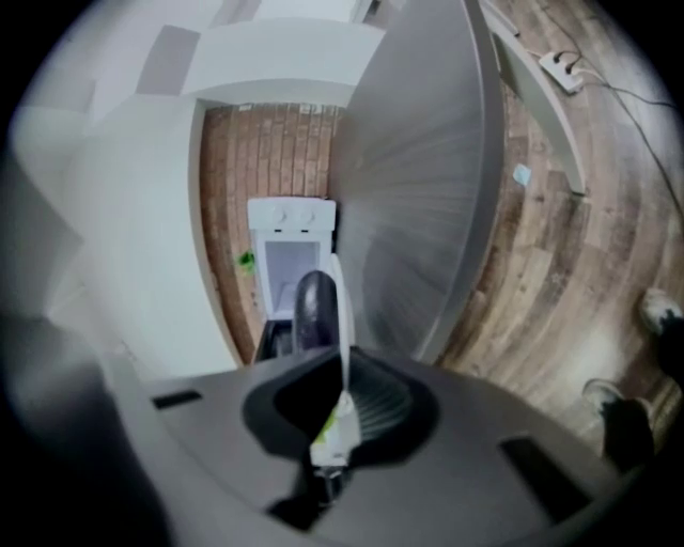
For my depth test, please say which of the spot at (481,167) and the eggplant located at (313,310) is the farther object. The eggplant located at (313,310)
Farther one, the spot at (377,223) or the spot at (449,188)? The spot at (377,223)
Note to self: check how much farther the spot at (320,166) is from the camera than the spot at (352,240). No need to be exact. 38 cm
